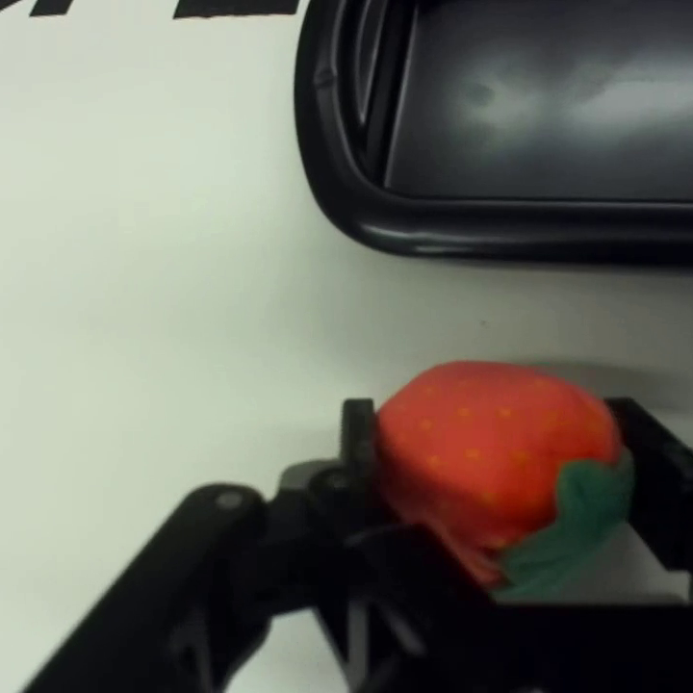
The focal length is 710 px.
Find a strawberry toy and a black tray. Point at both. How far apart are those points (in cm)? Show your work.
Strawberry toy: pixel (505, 468), depth ≈ 12.6 cm
Black tray: pixel (689, 133), depth ≈ 19.8 cm
Offset in the image plane ≈ 10.6 cm
Depth offset = 19.8 - 12.6 = 7.2 cm
Total distance = √(offset in the image plane² + depth offset²) = √(10.6² + 7.2²) = 12.8 cm
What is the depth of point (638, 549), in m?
0.160
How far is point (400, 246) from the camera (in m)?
0.168
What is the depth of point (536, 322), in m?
0.185
